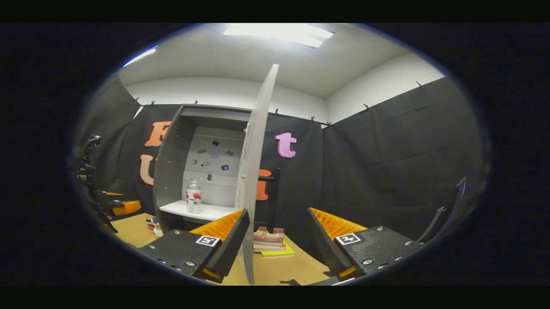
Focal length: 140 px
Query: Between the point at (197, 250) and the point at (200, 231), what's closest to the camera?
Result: the point at (197, 250)
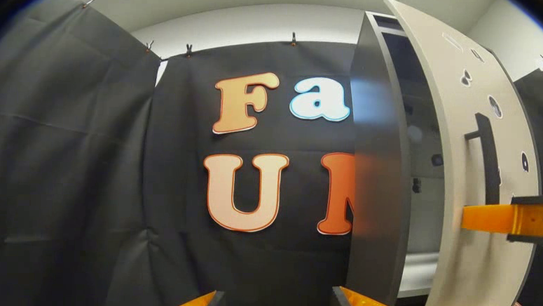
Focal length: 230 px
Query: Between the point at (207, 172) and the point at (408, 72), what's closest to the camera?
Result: the point at (408, 72)
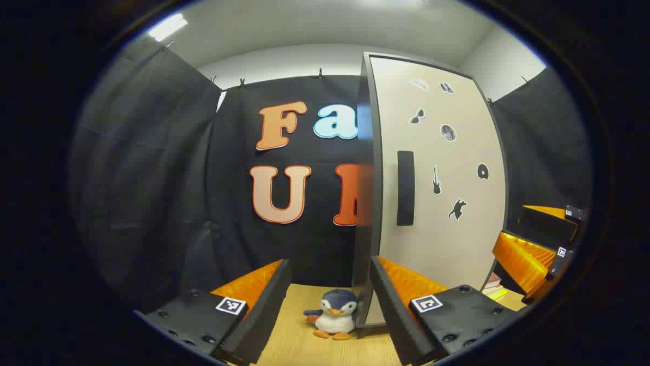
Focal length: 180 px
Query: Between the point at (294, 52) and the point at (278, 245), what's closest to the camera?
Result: the point at (278, 245)
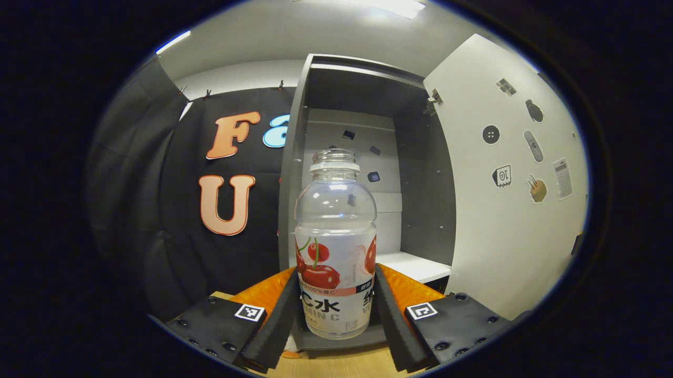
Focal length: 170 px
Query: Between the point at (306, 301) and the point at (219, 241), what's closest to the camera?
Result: the point at (306, 301)
